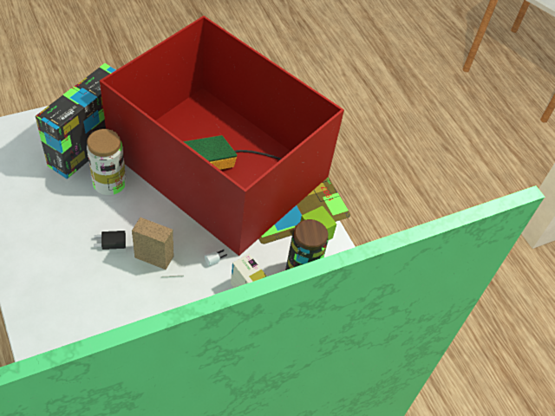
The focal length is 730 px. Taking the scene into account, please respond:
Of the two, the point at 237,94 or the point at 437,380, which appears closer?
the point at 237,94

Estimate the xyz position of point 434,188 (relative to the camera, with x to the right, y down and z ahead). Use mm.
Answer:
(565, -70, 2642)

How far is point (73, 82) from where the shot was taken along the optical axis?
2.784 m

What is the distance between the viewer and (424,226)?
920 mm

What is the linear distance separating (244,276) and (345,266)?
0.548 m

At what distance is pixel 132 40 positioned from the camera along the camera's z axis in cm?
295.4

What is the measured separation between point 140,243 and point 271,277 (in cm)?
64.2

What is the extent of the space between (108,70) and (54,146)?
0.205 meters

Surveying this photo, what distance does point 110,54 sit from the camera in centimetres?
289.5

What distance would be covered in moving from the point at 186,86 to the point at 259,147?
0.762ft

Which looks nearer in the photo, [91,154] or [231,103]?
[91,154]

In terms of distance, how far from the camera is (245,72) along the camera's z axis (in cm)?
163.9

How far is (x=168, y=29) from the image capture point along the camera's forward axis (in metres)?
3.015

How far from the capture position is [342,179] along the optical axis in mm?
2625

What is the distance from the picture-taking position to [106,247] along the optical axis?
149.1cm

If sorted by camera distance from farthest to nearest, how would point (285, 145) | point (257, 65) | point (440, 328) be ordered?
point (285, 145)
point (257, 65)
point (440, 328)

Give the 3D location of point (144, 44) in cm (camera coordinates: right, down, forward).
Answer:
(-53.6, -65.8, 294.6)
